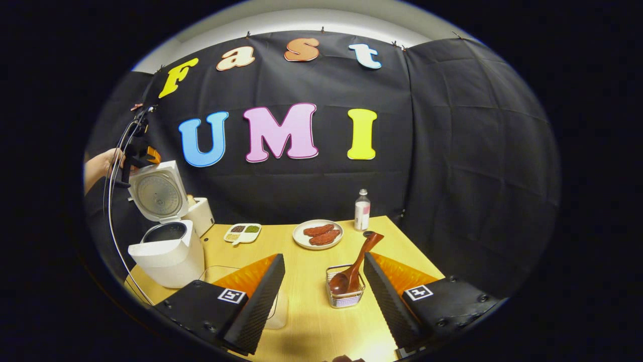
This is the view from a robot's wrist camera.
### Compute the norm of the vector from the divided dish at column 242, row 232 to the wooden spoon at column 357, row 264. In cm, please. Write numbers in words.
Fifty-three centimetres

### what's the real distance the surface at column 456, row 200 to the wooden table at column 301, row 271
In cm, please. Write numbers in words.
Eighty-one centimetres

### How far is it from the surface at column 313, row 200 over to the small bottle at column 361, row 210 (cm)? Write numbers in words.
Thirty centimetres

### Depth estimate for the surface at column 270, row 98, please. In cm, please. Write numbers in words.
Sixty-six centimetres

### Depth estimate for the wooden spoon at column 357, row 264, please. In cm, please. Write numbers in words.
Thirty-one centimetres

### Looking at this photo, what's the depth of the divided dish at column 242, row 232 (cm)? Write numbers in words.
Sixty-two centimetres

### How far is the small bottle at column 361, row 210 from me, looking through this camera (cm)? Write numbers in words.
Sixty-two centimetres

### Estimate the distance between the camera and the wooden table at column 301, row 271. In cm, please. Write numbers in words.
Forty-two centimetres

